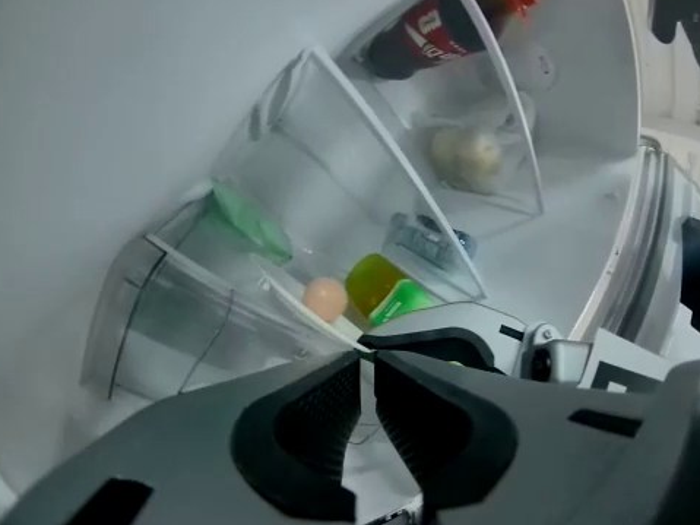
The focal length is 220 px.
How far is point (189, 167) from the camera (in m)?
0.12
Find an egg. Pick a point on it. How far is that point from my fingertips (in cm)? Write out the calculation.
Where the fingertips would meet: pixel (390, 344), depth ~ 11.0 cm
Egg: pixel (323, 297), depth ~ 17.9 cm
Ahead = object depth - fingertip depth = 17.9 - 11.0 = 6.9 cm
Right of the fingertips ~ -5.2 cm
Down from the fingertips ~ -0.8 cm
Straight-line distance = sqrt(ahead**2 + right**2 + down**2) = sqrt(6.9**2 + (-5.2)**2 + (-0.8)**2) = 8.7 cm
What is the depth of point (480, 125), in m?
0.39
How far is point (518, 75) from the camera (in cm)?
33.0
